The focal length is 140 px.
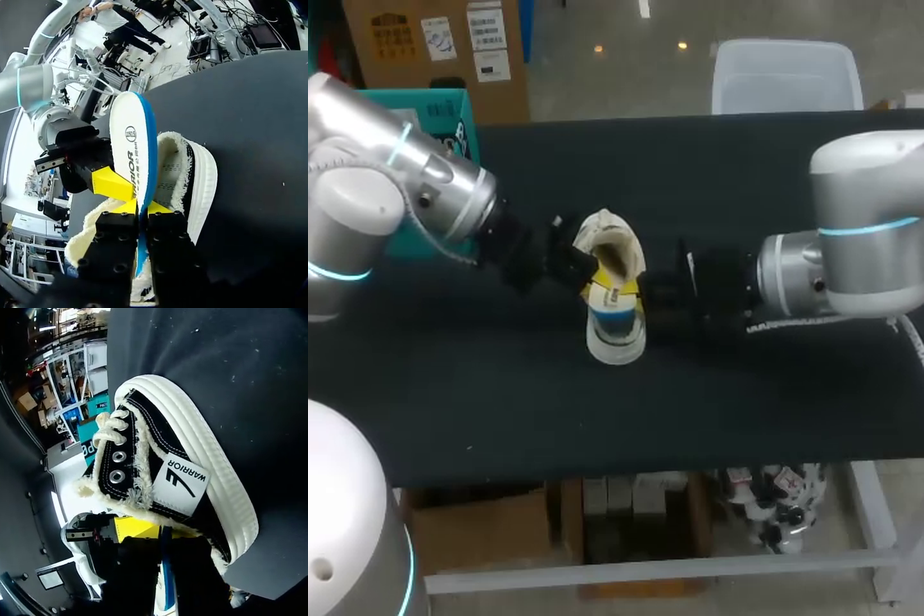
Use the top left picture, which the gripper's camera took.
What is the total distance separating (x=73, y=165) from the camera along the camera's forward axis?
0.464ft

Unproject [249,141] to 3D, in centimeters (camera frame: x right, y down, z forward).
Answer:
(10.2, -1.2, 11.7)

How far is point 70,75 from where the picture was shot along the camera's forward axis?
39.52 inches

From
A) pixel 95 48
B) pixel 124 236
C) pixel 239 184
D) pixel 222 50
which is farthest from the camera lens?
pixel 95 48

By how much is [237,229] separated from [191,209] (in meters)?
0.058

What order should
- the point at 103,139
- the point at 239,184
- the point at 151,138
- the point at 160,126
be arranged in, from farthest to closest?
the point at 160,126
the point at 103,139
the point at 239,184
the point at 151,138

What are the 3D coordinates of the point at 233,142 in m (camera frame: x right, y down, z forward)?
(0.088, -0.012, 0.132)

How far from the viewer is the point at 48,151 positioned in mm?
125

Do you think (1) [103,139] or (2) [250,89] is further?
(1) [103,139]

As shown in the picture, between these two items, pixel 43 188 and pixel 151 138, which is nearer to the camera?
pixel 151 138

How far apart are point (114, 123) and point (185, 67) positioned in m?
1.683

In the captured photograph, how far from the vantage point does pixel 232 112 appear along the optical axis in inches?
5.43

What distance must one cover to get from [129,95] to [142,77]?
1983mm

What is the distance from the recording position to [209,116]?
6.34 inches

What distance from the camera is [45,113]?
18.7 centimetres

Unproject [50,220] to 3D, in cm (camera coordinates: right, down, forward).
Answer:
(-300.8, 202.0, 278.4)

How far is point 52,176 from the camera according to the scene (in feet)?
10.224

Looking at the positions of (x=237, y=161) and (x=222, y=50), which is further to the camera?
(x=222, y=50)

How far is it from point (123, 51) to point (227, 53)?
241.9 cm

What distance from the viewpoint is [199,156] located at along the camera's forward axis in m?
0.125

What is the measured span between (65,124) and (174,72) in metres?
1.712

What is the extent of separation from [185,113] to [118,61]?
9.019ft

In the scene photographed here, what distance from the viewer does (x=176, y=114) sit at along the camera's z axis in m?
0.206
